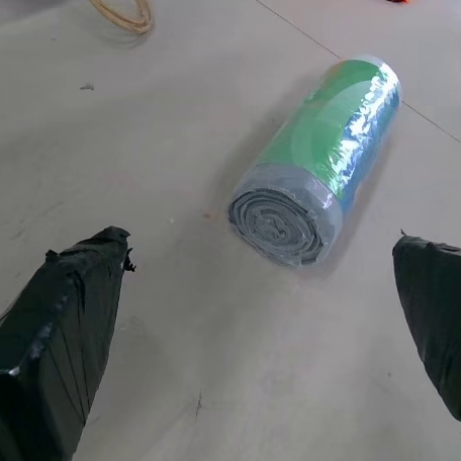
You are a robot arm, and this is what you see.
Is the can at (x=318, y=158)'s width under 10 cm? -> yep
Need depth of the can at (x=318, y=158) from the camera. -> 190 mm
